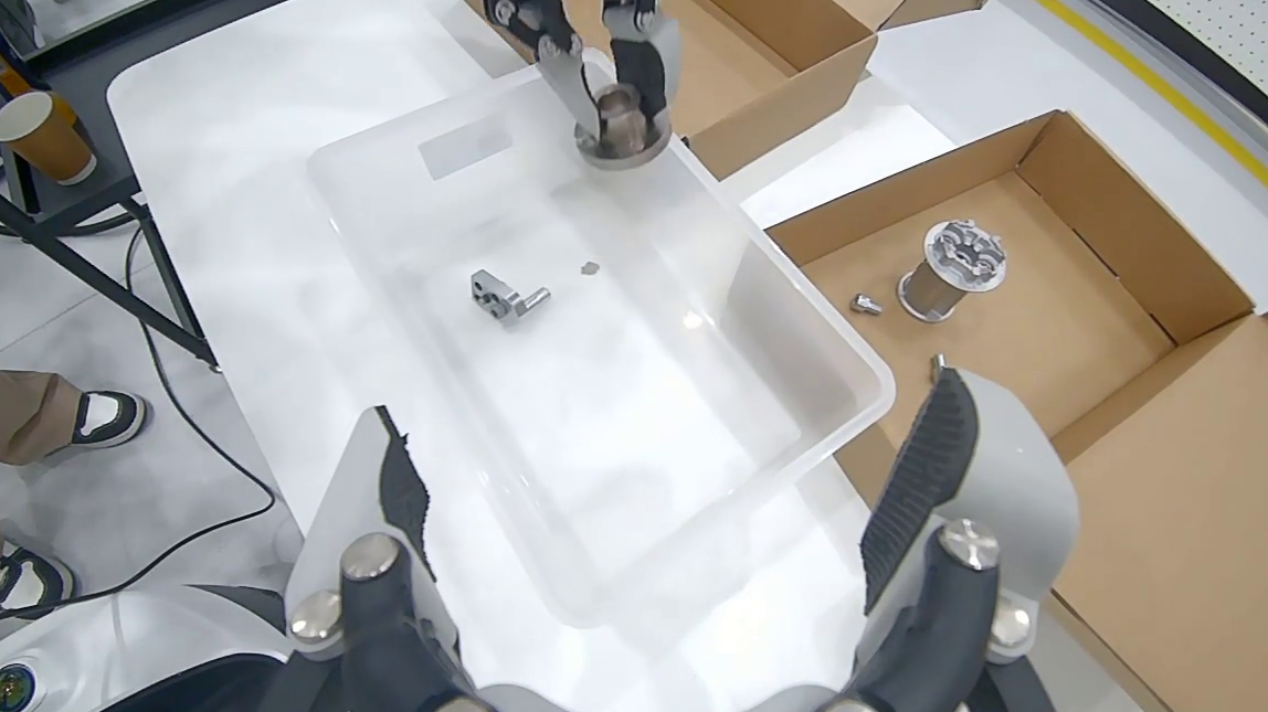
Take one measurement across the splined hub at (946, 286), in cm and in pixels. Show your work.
Physical size ≈ 7.5 cm
Edges: (926, 321), (982, 228)
Apparent size = √((982 - 926)² + (321 - 228)²) = 109 px
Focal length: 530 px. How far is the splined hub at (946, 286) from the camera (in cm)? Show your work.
Depth = focal length × physical size / apparent size = 530 × 7.5 / 109 = 36.5 cm
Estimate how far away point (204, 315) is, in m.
0.350
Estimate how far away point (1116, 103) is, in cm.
154.2
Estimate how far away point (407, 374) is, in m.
0.343
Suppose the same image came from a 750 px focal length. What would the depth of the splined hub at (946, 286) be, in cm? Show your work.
Depth = focal length × physical size / apparent size = 750 × 7.5 / 109 = 51.6 cm
